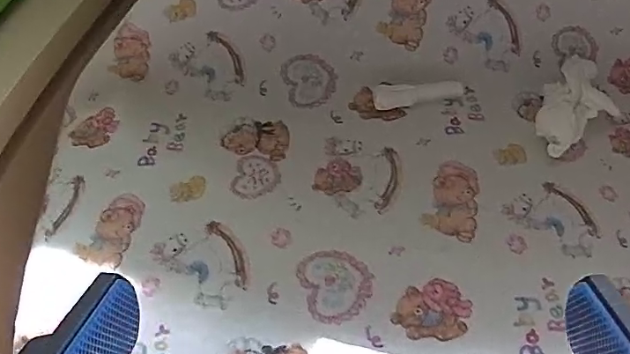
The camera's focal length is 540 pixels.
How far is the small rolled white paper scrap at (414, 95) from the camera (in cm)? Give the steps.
Actual size ~ 5.4 cm
Opposite edges: (373, 97), (463, 94)
Size in pixels = sqrt((463 - 373)**2 + (97 - 94)**2) = 90 px
Depth = focal length * actual size / size in pixels = 540 * 5.4 / 90 = 32.4 cm
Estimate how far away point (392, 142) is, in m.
0.291
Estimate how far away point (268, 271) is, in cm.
23.3
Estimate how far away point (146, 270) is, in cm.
23.1
